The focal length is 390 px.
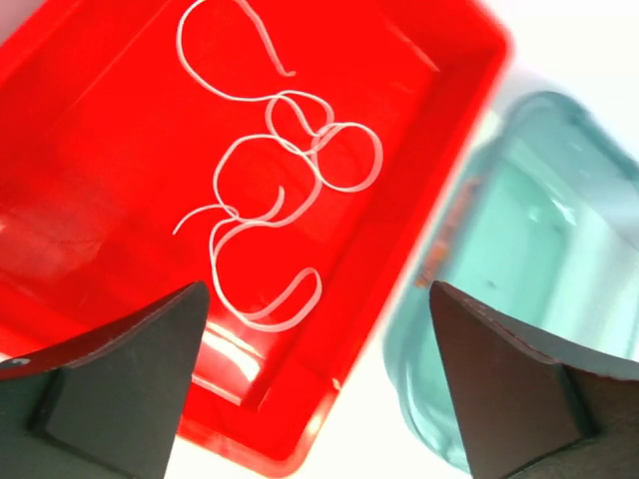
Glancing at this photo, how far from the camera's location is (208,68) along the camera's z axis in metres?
0.339

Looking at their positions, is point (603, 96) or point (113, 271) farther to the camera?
point (603, 96)

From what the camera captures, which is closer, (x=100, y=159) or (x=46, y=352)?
(x=46, y=352)

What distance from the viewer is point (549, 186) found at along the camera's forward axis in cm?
47.0

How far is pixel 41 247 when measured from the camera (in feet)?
0.942

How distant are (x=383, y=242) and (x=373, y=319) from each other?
70 mm

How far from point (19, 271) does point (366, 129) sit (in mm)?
311

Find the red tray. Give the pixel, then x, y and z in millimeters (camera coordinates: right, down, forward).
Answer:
[100, 130], at (-163, -96, 306)

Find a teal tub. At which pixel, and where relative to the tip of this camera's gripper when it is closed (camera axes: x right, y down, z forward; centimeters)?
[539, 249], offset (29.0, -2.0, 32.6)

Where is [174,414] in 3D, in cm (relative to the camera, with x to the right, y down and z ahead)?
(-4.0, 4.9, 11.8)

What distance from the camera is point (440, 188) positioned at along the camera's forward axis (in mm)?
331

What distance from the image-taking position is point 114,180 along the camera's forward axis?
0.308 m

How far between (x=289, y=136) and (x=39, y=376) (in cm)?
32.3

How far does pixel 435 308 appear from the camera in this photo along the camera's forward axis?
0.467ft

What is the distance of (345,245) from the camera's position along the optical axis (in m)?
0.370

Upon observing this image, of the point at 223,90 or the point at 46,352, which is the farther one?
the point at 223,90

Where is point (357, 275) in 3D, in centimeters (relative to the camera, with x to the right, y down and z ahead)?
(4.2, 2.1, 33.6)

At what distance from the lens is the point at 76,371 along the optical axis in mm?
73

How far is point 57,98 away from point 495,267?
0.449 meters
